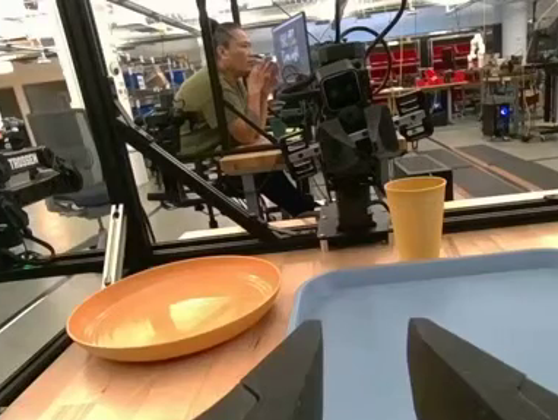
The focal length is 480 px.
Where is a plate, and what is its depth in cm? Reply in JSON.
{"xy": [184, 306], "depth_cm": 61.5}
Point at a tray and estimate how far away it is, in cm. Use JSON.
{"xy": [548, 308], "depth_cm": 49.4}
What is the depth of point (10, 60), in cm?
452.3
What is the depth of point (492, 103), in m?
5.377
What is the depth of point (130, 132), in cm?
73.2
